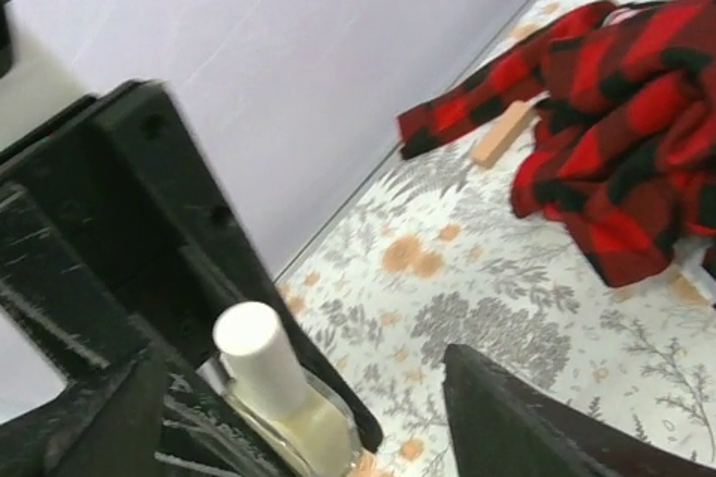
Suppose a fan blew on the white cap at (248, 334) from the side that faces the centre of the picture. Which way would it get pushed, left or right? left
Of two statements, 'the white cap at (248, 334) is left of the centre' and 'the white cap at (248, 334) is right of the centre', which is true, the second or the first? the first
